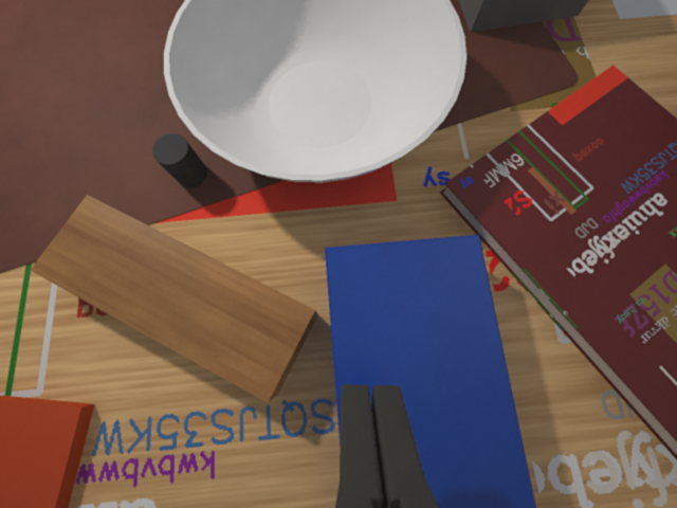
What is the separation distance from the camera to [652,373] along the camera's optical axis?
0.565 ft

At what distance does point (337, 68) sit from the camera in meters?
0.24

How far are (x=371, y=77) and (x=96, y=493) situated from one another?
0.967ft

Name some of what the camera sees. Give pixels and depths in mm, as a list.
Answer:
- bowl [314, 80]: 234 mm
- box [435, 360]: 155 mm
- book [592, 233]: 193 mm
- cap [180, 160]: 190 mm
- block [179, 296]: 172 mm

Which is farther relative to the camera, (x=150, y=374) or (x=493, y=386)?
(x=150, y=374)

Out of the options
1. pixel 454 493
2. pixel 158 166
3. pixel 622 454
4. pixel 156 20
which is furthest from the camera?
pixel 156 20

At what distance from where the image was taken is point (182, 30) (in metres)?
0.19

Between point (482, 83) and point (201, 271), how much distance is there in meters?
0.23

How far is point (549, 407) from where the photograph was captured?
18.0cm

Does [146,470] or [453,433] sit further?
[146,470]

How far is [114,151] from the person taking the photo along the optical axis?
0.23 metres

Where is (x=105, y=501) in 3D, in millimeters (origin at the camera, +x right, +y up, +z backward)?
(-120, -127, -171)

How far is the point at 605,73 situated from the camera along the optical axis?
0.22 m

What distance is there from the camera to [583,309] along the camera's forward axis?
0.594 ft

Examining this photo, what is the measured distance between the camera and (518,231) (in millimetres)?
194

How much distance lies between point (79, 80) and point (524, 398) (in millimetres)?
359

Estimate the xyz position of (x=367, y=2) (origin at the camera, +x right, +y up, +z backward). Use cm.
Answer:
(1.9, 16.8, -22.2)

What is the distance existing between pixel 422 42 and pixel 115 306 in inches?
9.26
